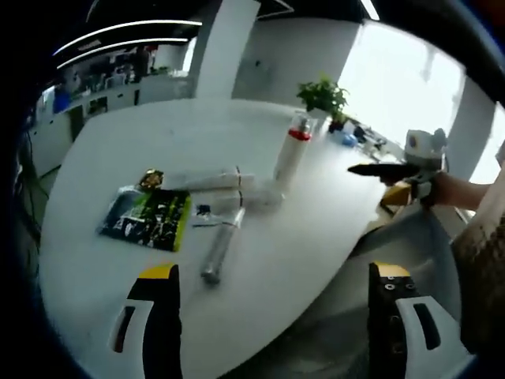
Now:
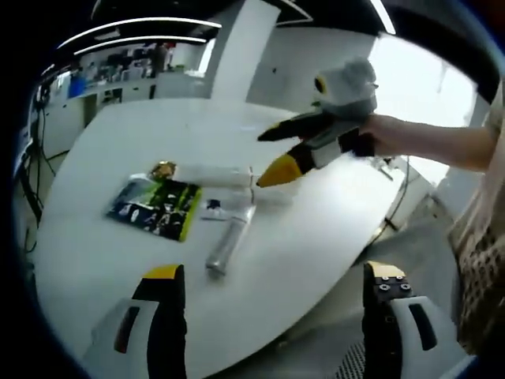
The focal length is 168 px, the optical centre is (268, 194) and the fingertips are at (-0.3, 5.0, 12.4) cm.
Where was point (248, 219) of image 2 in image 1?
[238, 223]
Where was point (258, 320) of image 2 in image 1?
[256, 323]
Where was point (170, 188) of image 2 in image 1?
[160, 198]
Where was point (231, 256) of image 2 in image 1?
[224, 262]
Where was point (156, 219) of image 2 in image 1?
[149, 232]
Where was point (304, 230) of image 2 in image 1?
[297, 228]
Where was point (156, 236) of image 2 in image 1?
[150, 248]
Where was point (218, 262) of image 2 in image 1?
[211, 270]
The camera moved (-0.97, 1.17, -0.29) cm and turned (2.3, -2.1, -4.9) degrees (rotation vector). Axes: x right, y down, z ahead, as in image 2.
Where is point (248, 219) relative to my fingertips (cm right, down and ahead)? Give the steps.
Match in image 1: (238, 223)
Lens distortion: small
Corrected for the turn = (238, 223) rotated by (-2.3, 2.1, 4.9) degrees = (241, 227)
Shift in y = 227 - 219 = 8 px, too small to triangulate
Depth by eye ~ 23.4 cm
Right of the camera = (x - centre x) * depth / focal length = (248 - 268) * 23.4 / 168 = -2.8 cm
Down from the camera = (y - centre y) * depth / focal length = (219 - 194) * 23.4 / 168 = 3.5 cm
From the fingertips = (right, down, depth) - fingertips = (-2.8, 3.5, 23.4) - (-0.3, 5.0, 12.4) = (-2.5, -1.5, 11.0) cm
Would closing now pinch that exact spot? no
